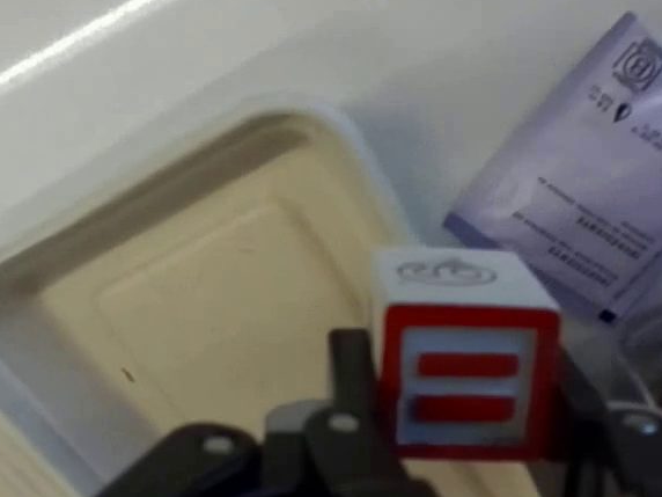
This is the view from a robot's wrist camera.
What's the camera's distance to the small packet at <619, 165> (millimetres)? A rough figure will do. 246
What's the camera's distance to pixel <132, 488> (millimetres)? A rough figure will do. 106
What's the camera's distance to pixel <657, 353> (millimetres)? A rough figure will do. 274
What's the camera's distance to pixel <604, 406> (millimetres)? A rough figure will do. 136
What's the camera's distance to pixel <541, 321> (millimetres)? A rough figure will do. 148
